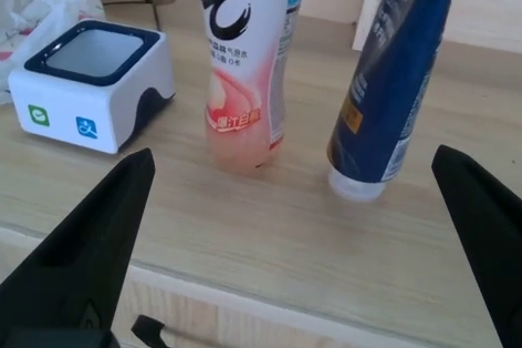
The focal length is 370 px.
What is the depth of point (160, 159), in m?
0.331
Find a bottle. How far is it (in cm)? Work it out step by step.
Location: (371, 139)
Edge pixels: (356, 70), (424, 94)
Apparent span = √((424 - 356)² + (94 - 70)²) = 72 px
Real span ≈ 4.7 cm
Distance from the camera = focal length · real span / apparent span = 370 · 4.7 / 72 = 24.2 cm
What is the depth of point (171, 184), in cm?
30.9
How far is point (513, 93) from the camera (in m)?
0.472
